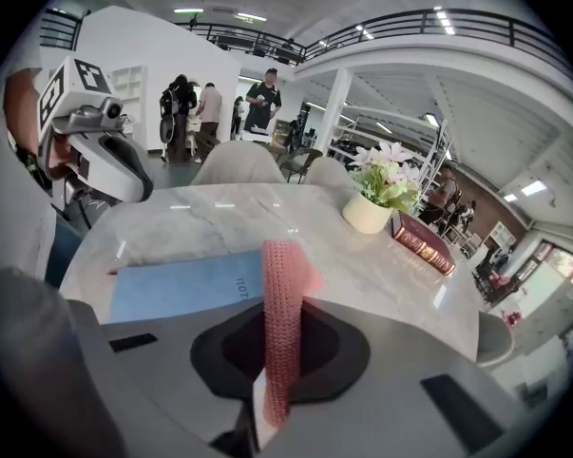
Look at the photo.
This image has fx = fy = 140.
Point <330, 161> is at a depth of 0.8 metres.
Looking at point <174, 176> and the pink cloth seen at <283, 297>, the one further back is point <174, 176>.
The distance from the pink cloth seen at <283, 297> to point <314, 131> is 5.6 metres.
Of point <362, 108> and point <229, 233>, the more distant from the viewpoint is point <362, 108>.
